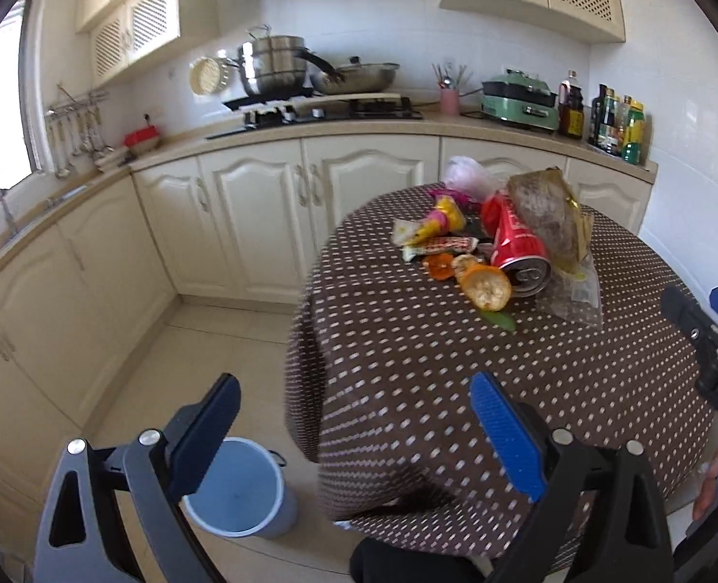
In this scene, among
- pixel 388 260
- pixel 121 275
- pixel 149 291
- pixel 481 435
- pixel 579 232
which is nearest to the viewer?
pixel 481 435

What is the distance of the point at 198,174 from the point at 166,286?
64.1 centimetres

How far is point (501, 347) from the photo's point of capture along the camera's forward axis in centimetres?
21.1

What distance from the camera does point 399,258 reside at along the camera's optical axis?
32.0 centimetres

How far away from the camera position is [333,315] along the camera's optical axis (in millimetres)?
256

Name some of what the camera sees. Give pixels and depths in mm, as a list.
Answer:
- orange peel (485, 286): 242 mm
- blue bucket (240, 490): 637 mm

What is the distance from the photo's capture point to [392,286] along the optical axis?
0.916 feet

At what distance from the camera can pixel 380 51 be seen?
98.1 centimetres

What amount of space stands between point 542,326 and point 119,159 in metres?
1.84

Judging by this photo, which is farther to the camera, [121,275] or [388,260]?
[121,275]

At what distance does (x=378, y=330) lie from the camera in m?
0.24

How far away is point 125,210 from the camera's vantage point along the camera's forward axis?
92.2cm

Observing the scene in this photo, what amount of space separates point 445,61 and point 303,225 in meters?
0.95

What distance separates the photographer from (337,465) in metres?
0.26

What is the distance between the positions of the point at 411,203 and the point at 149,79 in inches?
73.79

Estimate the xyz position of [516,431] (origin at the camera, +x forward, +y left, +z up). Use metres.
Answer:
(0.081, -0.053, -0.047)

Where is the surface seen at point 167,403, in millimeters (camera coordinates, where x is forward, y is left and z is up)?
(916, 736, -434)

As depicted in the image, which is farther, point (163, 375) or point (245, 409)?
point (163, 375)
